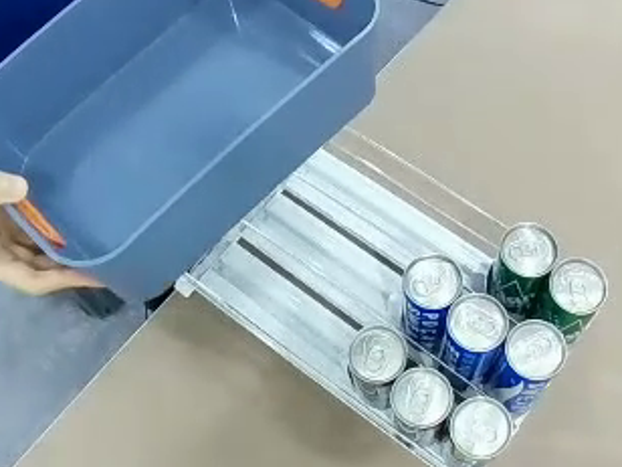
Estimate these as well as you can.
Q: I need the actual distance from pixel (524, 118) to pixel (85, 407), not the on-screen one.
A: around 599 millimetres
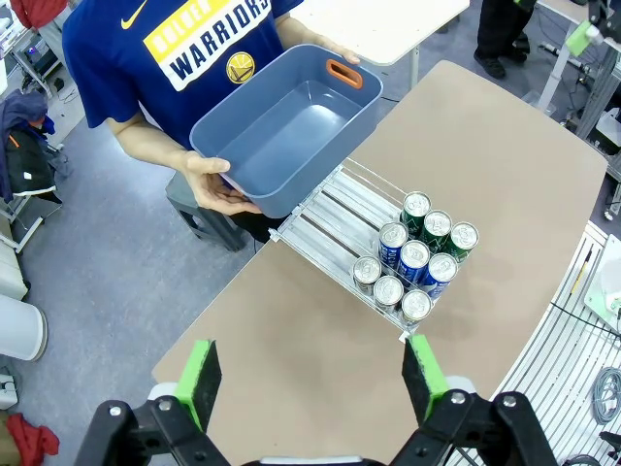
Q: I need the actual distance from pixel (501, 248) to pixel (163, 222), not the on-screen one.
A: around 1817 millimetres
